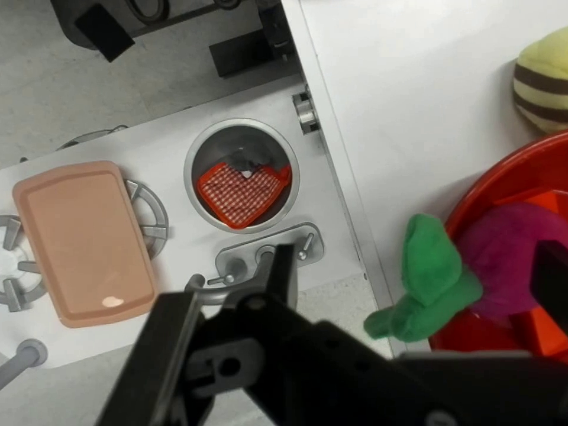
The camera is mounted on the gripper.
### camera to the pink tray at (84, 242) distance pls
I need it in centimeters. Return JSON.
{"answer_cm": 60.0}

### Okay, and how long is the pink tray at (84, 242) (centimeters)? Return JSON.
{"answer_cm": 22.6}

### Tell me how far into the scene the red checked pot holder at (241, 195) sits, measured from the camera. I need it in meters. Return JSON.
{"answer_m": 0.625}

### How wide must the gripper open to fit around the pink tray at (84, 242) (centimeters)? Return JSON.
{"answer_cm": 15.1}

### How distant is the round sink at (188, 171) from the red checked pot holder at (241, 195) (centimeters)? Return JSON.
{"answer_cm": 7.9}

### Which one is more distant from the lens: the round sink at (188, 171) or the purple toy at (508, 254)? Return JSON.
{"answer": "round sink"}

